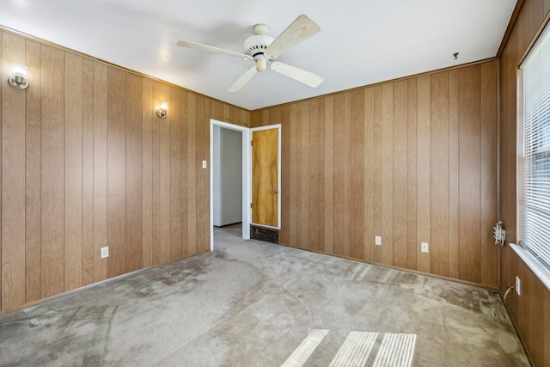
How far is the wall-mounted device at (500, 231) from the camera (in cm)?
234.2
